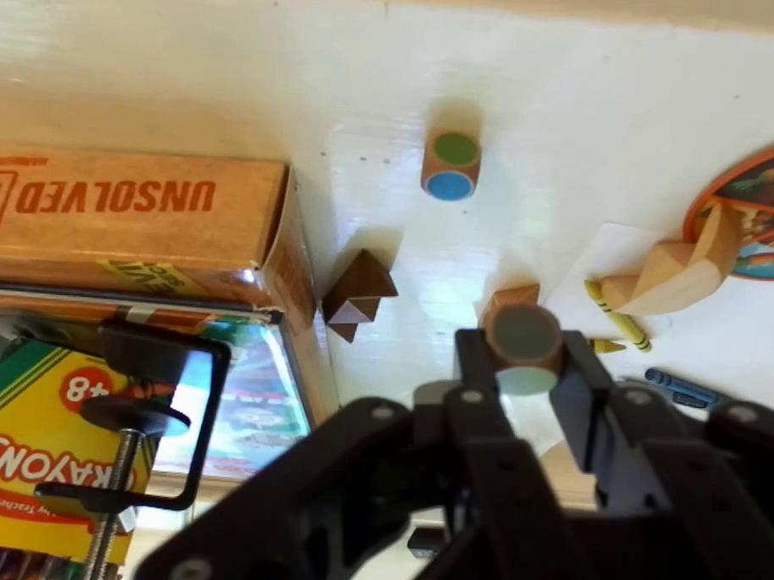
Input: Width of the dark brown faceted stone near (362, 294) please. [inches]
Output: Close to 1.1 in.
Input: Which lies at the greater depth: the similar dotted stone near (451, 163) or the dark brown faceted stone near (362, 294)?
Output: The dark brown faceted stone is more distant.
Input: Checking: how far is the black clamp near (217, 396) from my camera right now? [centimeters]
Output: Maybe 25.7 cm.
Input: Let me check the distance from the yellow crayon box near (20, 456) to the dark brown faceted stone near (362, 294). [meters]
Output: ~0.160 m
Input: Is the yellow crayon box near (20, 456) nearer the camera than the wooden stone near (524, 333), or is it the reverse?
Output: The wooden stone, it seems.
